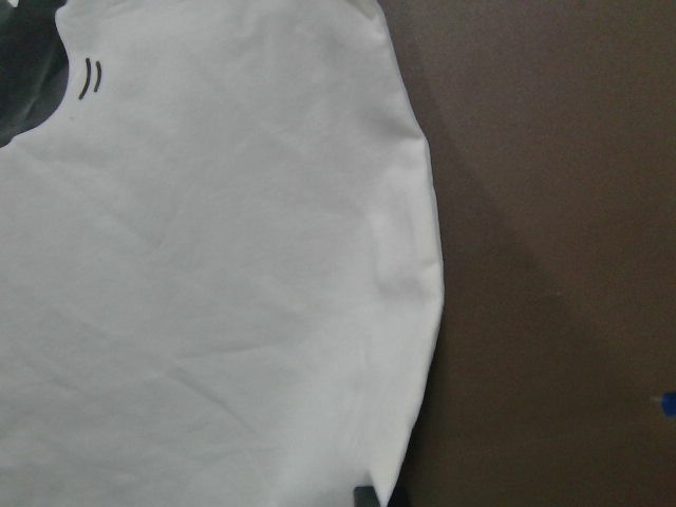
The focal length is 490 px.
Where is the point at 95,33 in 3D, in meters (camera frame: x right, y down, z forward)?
(-0.131, -0.117, 0.261)

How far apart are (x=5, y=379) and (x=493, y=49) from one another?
32.1 cm

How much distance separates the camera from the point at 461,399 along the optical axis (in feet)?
0.771

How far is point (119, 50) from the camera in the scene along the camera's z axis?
26.0cm

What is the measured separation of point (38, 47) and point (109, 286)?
138mm

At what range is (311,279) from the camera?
0.246 metres

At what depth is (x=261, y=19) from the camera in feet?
0.789

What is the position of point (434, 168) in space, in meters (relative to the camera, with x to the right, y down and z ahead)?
(0.045, -0.039, 0.229)

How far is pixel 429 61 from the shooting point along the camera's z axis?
8.86 inches

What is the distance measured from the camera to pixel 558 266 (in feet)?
0.724

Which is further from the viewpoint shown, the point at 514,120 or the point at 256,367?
the point at 256,367

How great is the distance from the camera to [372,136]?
0.233m

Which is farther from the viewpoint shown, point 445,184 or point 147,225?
point 147,225

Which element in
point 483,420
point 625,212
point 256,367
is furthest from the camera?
point 256,367

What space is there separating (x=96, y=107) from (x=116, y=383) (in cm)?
15.3

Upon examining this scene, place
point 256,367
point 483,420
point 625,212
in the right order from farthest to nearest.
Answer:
1. point 256,367
2. point 483,420
3. point 625,212

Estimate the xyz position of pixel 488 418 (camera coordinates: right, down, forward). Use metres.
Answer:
(0.071, 0.080, 0.233)

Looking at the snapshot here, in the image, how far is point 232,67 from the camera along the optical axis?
0.245 metres

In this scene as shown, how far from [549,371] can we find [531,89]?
12.8 cm

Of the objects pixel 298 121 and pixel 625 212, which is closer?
pixel 625 212

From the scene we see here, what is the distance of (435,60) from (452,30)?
0.015 m

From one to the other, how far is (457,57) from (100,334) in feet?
0.773

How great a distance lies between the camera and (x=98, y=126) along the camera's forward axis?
0.266 meters
